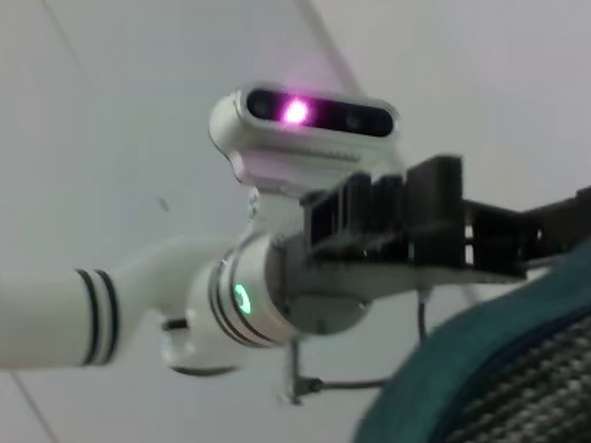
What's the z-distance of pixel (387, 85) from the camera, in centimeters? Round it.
124 cm

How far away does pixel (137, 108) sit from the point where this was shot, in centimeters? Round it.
142 cm

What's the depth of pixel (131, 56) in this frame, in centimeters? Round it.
142 cm

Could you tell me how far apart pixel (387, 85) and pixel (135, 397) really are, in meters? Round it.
0.63 m

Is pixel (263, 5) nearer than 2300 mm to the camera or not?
yep

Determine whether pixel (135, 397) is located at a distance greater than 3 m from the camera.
nope

